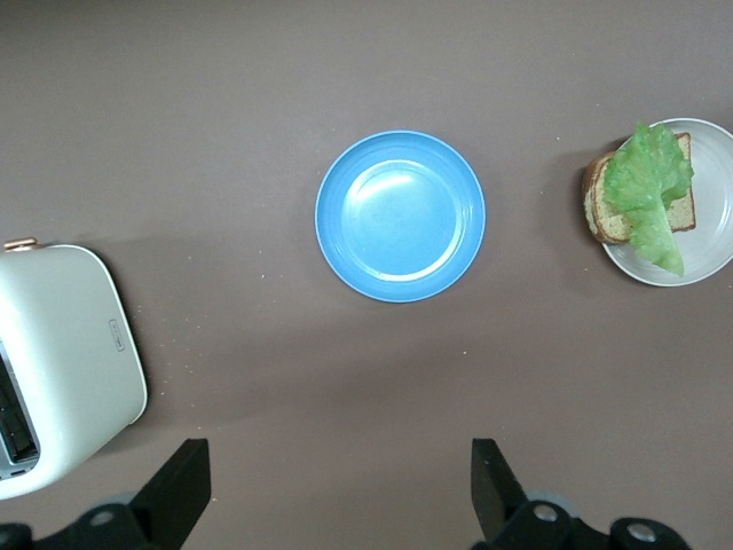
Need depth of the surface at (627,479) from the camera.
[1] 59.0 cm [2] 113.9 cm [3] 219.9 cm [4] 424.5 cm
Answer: 1
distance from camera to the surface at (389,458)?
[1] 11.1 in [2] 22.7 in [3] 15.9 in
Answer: 2
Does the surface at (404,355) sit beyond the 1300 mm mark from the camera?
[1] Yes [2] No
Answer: 2
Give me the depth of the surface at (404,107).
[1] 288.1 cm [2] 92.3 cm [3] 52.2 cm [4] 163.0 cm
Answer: 3
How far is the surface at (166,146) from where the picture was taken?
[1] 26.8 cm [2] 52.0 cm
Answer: 2
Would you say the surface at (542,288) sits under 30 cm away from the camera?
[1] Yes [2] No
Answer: 2
